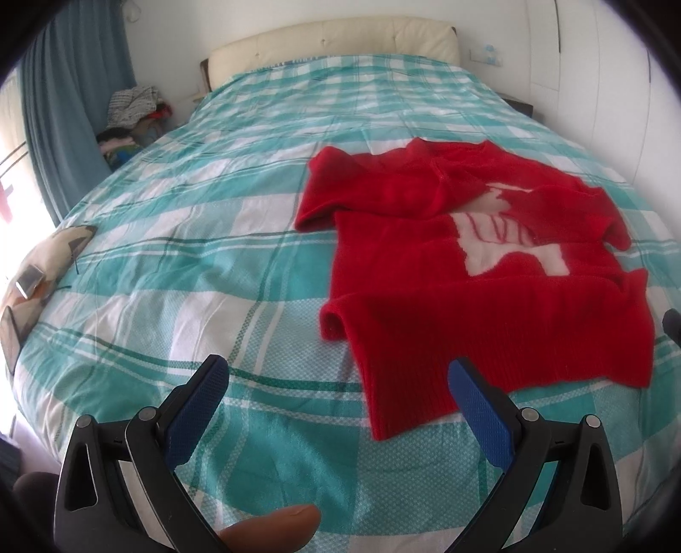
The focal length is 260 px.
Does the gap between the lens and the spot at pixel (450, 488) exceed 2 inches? Yes
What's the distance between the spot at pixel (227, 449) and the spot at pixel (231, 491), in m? 0.029 meters
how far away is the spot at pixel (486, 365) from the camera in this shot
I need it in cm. 14.5 centimeters
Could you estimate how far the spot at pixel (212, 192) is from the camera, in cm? 38.3 centimeters
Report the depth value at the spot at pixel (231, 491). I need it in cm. 11.2 centimeters
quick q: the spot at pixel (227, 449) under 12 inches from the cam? Yes
